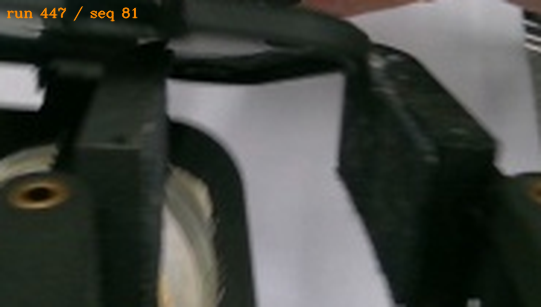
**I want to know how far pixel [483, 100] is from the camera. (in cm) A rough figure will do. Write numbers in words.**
thirty centimetres

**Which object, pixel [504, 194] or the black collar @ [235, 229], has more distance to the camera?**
the black collar @ [235, 229]

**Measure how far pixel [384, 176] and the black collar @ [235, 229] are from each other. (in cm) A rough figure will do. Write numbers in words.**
five centimetres

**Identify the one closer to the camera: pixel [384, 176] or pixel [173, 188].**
pixel [384, 176]

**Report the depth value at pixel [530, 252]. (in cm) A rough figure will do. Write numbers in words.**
seven centimetres

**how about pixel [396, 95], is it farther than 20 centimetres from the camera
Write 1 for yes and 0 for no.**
0

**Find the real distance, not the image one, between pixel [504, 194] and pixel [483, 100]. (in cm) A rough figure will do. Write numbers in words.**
twenty-four centimetres

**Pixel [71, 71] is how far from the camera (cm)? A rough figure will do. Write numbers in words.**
thirteen centimetres

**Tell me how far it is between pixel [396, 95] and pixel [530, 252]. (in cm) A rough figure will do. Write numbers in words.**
three centimetres

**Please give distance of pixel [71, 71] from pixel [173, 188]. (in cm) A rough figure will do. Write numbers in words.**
three centimetres

